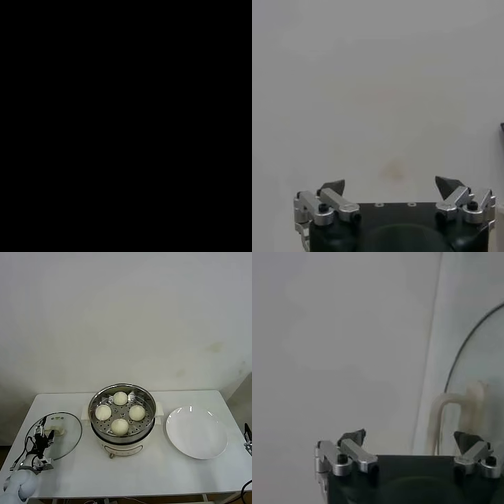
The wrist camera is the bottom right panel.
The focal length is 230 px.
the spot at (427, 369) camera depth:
497 millimeters
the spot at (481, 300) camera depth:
283 millimeters
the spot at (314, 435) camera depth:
524 millimeters
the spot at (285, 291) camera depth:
485 millimeters
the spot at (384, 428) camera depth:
531 millimeters
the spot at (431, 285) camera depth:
494 millimeters
